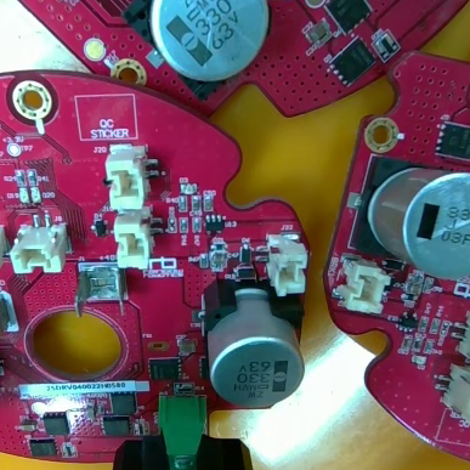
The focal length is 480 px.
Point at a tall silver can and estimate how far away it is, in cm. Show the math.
Location: (256, 362)
Edge pixels: (236, 290), (266, 409)
Size in the image = sqrt((266 - 236)**2 + (409 - 290)**2) = 123 px
True size ~ 2.1 cm
Depth = focal length * true size / size in the image = 480 * 2.1 / 123 = 8.2 cm
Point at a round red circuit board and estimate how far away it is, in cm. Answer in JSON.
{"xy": [88, 252], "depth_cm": 8.7}
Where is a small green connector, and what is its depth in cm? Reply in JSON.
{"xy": [181, 417], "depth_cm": 9.5}
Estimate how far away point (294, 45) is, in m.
0.082
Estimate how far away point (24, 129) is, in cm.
7.7
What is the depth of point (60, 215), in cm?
8.3
